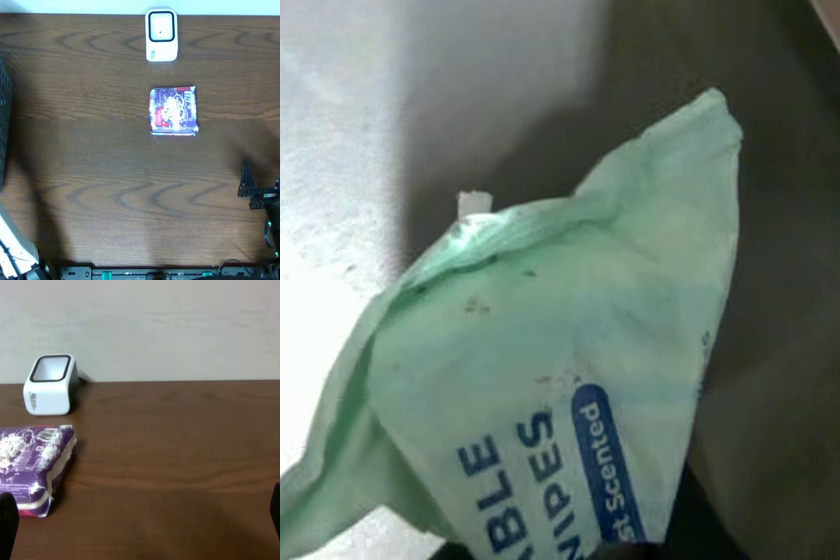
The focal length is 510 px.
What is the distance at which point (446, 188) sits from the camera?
0.119m

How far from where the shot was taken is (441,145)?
0.383 ft

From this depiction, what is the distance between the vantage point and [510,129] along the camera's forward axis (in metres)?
0.118

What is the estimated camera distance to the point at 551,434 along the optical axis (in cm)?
7.6

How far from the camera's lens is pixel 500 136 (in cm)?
11.8

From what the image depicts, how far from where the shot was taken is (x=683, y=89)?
122 millimetres

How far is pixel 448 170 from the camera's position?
11.8 centimetres

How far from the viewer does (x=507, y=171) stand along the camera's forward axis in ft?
0.395

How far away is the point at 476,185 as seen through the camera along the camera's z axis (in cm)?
12.0

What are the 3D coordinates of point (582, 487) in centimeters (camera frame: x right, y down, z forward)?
(0.3, 3.1, 7.5)
